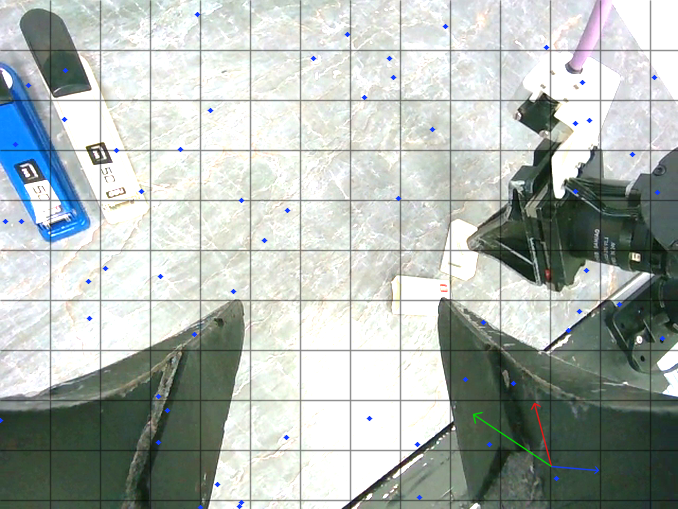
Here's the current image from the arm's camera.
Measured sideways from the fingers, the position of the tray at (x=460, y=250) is 11.6 centimetres right.
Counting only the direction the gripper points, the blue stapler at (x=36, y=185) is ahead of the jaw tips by 13.6 centimetres.
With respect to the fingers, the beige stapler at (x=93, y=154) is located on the left.
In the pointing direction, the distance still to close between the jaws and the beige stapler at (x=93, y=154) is 16.5 centimetres.
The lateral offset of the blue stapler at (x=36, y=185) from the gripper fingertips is 20.8 centimetres left.
